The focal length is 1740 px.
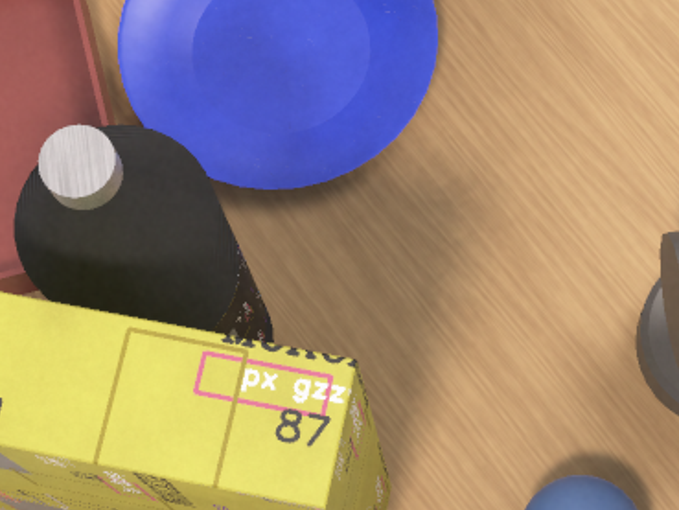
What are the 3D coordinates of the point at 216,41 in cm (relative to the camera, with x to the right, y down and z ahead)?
(-7.2, -12.5, 102.5)

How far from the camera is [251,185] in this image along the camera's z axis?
979 millimetres

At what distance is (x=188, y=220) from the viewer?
736 millimetres

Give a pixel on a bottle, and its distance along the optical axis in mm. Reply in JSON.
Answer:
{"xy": [135, 232], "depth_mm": 714}

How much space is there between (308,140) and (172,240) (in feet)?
0.923

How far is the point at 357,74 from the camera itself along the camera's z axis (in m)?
1.013

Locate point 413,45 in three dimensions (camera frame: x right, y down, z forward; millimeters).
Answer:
(43, -121, 1003)

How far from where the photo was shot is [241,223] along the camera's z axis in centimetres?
99.7

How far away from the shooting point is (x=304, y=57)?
3.340 ft

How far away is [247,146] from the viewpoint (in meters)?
1.000

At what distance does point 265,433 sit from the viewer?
637 mm

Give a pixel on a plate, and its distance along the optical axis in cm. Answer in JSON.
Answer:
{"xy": [278, 39], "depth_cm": 102.2}

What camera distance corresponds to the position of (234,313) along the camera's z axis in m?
0.840

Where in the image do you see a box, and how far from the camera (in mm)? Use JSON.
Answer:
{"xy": [115, 422], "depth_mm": 642}
